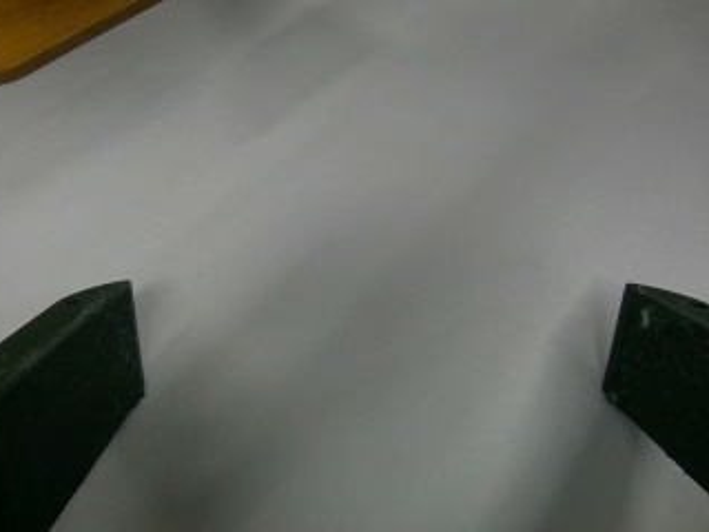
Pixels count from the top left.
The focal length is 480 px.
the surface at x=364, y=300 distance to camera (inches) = 4.2
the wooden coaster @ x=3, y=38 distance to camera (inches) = 5.2
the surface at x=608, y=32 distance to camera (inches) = 5.9
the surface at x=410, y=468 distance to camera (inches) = 3.6
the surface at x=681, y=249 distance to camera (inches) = 4.6
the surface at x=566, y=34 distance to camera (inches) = 5.9
